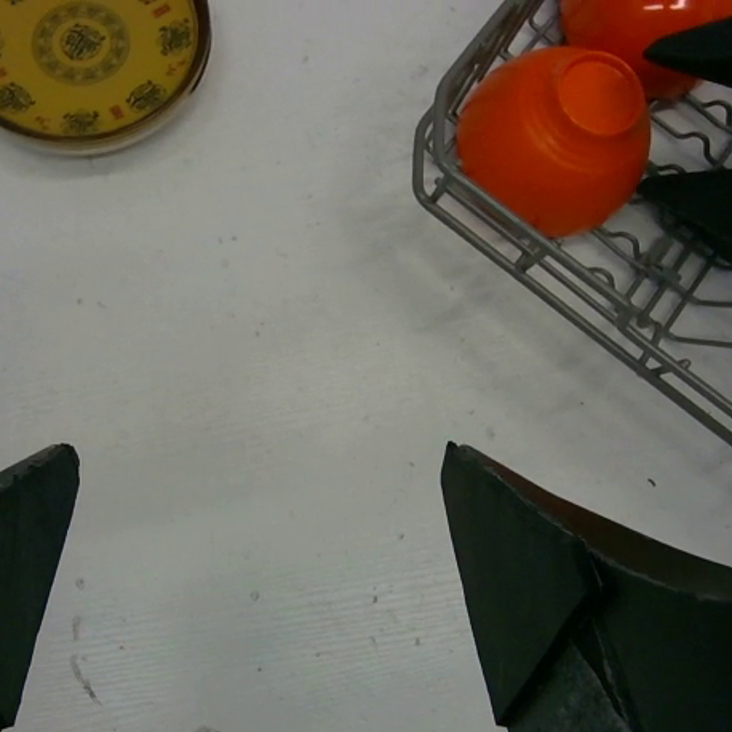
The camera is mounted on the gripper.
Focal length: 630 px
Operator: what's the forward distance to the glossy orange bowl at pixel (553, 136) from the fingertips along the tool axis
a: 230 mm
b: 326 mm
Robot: a
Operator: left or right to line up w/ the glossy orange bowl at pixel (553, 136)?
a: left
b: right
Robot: b
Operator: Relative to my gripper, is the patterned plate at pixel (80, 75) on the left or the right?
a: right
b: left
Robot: b
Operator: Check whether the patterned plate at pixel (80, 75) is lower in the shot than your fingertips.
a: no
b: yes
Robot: a
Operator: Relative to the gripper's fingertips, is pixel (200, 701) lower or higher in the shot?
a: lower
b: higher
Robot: a
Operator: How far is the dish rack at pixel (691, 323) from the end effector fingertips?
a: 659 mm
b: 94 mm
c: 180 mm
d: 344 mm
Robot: d
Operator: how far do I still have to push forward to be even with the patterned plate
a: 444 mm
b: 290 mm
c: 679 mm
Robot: b
